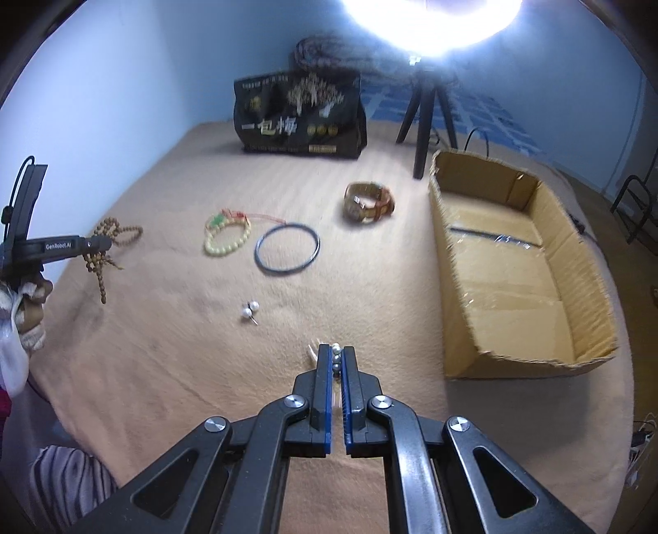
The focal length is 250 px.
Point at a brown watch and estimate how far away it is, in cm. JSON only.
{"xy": [355, 210], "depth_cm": 27.7}
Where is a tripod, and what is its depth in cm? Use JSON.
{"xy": [430, 86], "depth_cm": 25.9}
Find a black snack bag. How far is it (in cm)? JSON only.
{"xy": [300, 112], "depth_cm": 34.1}
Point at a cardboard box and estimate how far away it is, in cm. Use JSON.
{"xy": [526, 307], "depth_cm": 19.5}
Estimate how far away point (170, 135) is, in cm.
48.7
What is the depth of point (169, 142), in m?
0.495
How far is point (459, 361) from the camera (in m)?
0.148
